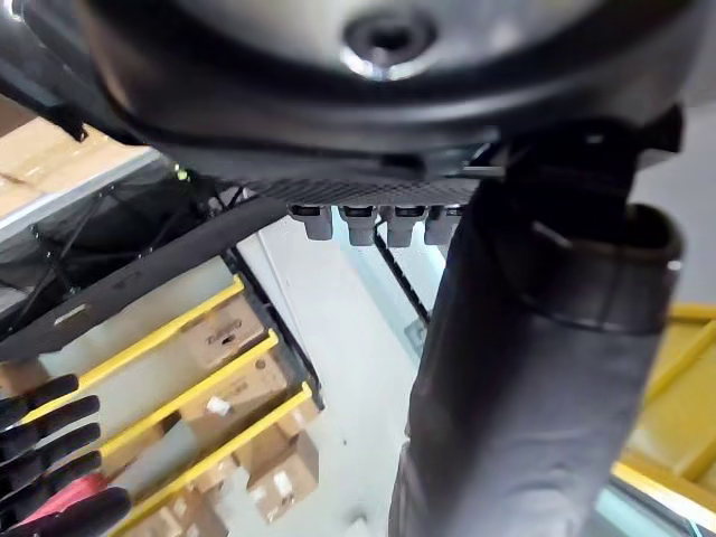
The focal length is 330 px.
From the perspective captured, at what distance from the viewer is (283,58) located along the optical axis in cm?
4.2

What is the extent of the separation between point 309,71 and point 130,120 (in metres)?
0.028

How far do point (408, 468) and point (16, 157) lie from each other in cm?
55.8

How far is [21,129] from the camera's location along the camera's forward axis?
0.352m

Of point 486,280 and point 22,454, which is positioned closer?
point 486,280

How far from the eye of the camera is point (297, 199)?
8.3 cm

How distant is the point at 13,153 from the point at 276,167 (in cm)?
52.3

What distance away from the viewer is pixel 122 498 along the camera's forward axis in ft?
0.614

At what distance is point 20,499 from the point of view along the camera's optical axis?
7.98 inches

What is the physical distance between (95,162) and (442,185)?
0.601 meters

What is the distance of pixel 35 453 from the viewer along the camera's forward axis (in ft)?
0.702

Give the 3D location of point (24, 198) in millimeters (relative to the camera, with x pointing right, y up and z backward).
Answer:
(-480, 123, -444)

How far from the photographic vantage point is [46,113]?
1.047 ft

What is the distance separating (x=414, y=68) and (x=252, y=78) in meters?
0.021

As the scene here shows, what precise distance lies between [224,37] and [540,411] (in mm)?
65

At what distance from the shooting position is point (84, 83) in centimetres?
31.3

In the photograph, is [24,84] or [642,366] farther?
[24,84]

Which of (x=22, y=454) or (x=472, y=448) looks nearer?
(x=472, y=448)

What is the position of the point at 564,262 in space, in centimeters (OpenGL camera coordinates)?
(2.4, 0.3, -4.3)

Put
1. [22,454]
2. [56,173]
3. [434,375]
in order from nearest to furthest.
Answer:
[434,375]
[22,454]
[56,173]

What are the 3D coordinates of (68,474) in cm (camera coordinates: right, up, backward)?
(-21.2, -12.9, -22.6)

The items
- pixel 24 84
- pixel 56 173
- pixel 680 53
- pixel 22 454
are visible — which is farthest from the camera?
pixel 56 173

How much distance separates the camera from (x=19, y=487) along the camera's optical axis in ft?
0.663
